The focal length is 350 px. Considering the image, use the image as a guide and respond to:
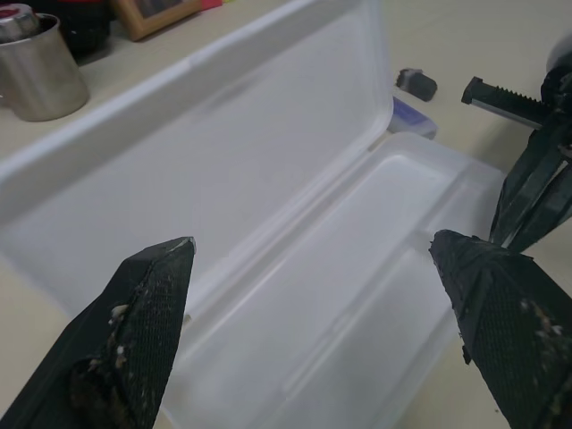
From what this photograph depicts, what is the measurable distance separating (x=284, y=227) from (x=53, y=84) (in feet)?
0.914

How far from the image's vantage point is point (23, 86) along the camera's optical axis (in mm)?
323

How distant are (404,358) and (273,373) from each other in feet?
0.209

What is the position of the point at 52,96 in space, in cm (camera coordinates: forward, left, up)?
(33.7, 22.7, 11.7)

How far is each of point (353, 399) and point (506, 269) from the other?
114 mm

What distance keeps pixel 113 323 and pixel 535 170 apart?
0.188m

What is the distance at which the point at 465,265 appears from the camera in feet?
0.280

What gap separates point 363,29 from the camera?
260 millimetres

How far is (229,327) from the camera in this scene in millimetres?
188

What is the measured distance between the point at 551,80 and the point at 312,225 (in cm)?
15.1

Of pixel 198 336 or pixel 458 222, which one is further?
pixel 458 222

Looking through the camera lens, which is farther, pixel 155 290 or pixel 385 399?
pixel 385 399

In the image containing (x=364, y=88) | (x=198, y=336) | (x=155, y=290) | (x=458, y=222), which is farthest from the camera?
(x=364, y=88)

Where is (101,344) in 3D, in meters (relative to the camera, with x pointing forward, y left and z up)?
(0.057, 0.030, -0.021)

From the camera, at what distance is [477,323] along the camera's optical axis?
3.13 inches

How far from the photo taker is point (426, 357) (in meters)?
0.169

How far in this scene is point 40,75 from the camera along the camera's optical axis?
322 mm

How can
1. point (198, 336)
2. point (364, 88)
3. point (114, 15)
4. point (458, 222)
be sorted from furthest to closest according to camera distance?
point (114, 15) > point (364, 88) > point (458, 222) > point (198, 336)

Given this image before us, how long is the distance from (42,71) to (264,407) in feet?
1.142

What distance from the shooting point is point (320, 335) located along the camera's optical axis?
0.594 ft

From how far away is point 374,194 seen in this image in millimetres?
244

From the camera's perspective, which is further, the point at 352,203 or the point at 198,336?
the point at 352,203

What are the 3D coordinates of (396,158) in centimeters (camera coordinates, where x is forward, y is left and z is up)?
(26.8, -8.4, 4.4)
